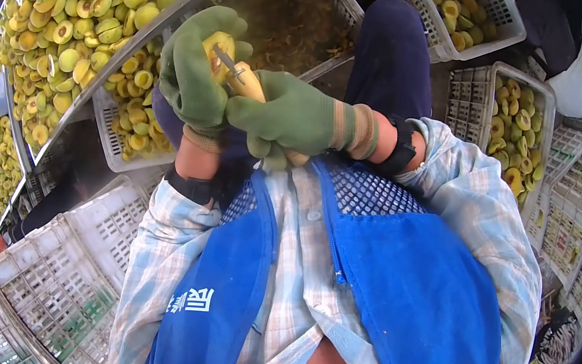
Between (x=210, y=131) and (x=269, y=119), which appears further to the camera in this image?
(x=210, y=131)

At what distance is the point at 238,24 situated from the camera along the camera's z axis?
19.2cm

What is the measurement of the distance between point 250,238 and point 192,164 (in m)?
0.116

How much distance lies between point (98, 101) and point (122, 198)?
0.327 metres

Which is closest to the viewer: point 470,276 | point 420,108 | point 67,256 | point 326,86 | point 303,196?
point 470,276

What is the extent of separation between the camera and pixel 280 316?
0.136 metres

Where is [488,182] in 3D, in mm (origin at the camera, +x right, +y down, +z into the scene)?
(210, 7, 193)

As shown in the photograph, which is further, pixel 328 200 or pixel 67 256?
pixel 67 256

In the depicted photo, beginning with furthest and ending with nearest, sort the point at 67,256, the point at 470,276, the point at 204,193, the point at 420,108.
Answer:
the point at 67,256
the point at 420,108
the point at 204,193
the point at 470,276

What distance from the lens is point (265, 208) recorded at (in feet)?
0.704

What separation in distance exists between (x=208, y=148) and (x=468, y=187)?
0.910ft

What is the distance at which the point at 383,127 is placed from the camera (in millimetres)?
216

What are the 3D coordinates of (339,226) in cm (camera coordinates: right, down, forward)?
(3.8, 3.4, 18.1)

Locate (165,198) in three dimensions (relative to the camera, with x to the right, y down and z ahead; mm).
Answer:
(-149, 22, 262)

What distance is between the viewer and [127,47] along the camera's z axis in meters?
0.330

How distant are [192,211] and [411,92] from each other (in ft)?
1.139

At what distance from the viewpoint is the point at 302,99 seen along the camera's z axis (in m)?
0.190

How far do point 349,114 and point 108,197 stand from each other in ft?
2.140

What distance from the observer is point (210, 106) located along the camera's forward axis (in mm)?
193

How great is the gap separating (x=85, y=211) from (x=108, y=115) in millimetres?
353

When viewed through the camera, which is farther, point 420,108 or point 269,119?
point 420,108

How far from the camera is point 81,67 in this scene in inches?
12.84

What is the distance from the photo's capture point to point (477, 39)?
0.459 metres
